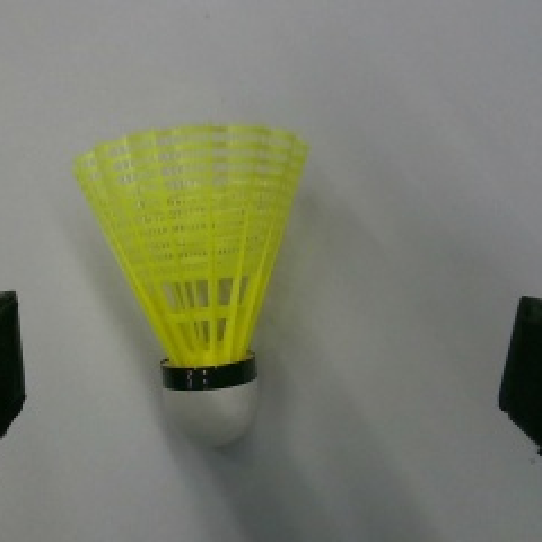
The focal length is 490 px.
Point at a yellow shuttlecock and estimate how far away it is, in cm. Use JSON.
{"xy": [204, 265], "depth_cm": 11.9}
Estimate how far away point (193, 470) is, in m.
0.141
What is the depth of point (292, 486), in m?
0.137
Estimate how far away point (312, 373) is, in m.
0.146
